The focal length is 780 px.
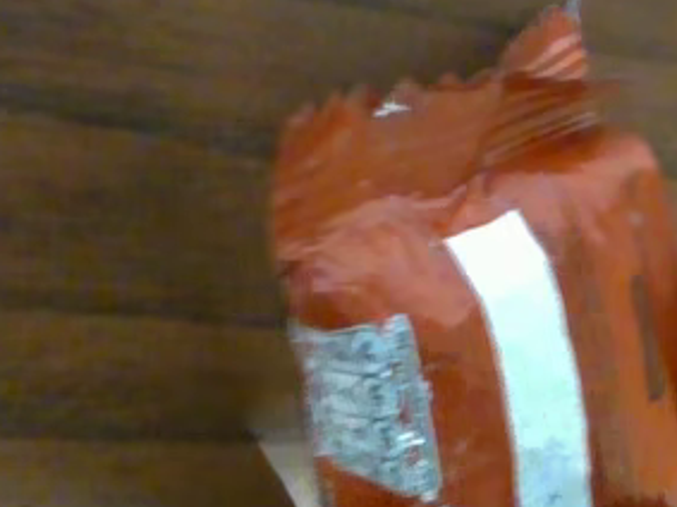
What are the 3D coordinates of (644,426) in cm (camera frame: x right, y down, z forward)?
(3.5, 2.0, 8.4)

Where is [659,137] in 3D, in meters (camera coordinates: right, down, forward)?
(0.043, -0.016, 0.100)

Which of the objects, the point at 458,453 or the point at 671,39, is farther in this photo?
the point at 671,39

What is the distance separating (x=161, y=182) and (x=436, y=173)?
0.03 m

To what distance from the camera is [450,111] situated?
0.273 ft

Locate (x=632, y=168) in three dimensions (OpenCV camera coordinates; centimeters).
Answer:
(3.3, -1.0, 8.3)

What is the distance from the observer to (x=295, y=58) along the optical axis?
85 millimetres

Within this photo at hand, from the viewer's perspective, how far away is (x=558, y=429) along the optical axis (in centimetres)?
8.0

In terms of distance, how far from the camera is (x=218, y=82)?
0.08 meters

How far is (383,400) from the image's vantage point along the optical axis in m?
0.08

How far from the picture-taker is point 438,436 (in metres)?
0.08

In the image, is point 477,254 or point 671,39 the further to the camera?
point 671,39

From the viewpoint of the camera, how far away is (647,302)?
84mm

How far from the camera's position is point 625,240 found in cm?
8.2

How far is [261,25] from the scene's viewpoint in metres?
0.08

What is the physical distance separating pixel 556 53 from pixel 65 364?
0.06m

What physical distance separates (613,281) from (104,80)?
0.06 m

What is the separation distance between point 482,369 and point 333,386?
15 mm

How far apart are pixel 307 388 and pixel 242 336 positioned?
1.2 cm
